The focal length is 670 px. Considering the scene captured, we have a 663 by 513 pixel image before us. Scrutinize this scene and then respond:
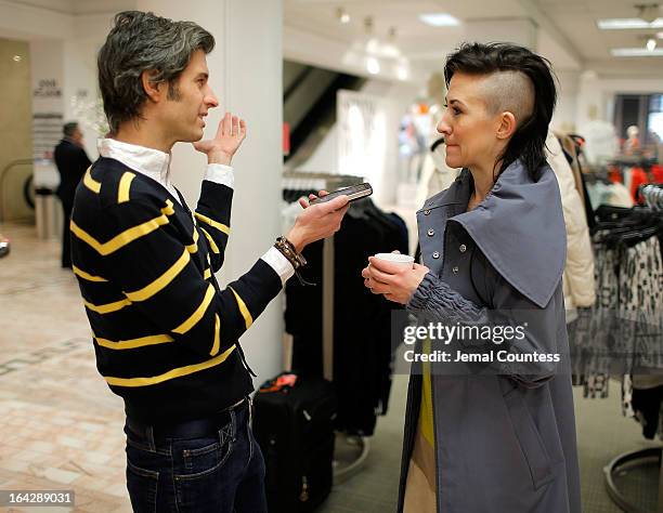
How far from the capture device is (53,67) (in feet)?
33.2

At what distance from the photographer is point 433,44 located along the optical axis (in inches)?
540

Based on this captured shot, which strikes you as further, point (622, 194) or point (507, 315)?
point (622, 194)

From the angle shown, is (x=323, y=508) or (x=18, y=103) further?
(x=18, y=103)

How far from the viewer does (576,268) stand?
2979 millimetres

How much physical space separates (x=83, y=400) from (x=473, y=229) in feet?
11.4

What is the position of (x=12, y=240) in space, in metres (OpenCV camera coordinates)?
(-5.00, -0.25, 10.52)

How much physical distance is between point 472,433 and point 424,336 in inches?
9.7

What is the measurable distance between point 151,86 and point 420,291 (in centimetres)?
70

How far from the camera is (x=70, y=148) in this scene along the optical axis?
26.4 feet

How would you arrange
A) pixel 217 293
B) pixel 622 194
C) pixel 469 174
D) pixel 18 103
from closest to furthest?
pixel 217 293
pixel 469 174
pixel 622 194
pixel 18 103

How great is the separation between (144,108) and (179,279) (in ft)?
1.23

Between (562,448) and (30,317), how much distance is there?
5554 mm

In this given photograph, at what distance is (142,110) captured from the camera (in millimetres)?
1389

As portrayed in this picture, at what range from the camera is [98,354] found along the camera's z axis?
1475mm

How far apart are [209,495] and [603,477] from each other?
2565 mm

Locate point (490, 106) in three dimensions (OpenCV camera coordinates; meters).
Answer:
(0.35, -0.33, 1.48)

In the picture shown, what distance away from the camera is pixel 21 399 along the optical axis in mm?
4148

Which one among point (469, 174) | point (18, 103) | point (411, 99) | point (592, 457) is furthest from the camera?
point (411, 99)

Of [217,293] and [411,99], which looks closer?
[217,293]

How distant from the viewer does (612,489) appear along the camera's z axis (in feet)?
10.4

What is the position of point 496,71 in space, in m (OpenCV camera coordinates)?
(0.36, -0.41, 1.47)

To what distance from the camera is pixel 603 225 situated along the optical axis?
126 inches
